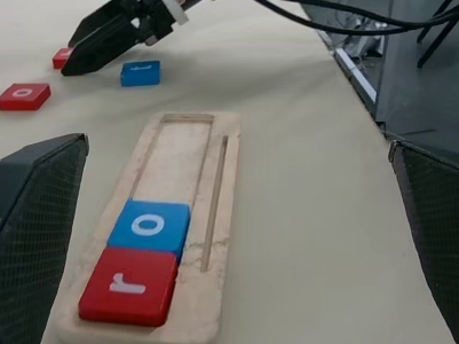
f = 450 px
The distance of the blue block at (149, 225) from the long pale wooden tray at (184, 158) is about 0.062 m.
For the blue block at (149, 225), the width is 0.030 m.
Measured from the camera, the closer of the blue block at (149, 225) and the long pale wooden tray is the blue block.
